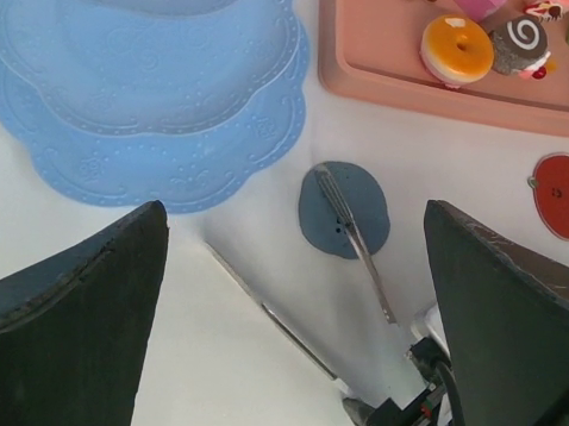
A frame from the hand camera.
Operator: Is 'go left' good advice for getting the gripper to the orange-topped pastry, judging by the camera view?
Robot: no
Operator: If the orange-topped pastry were pushed farther away from the gripper in the camera view, which side of the gripper would it end up on, left or right?
Robot: right
Operator: To push the pink tray seen at x=374, y=22 off the farther of the photo's left and right edges, which side of it do I poke, left or right?
Robot: right
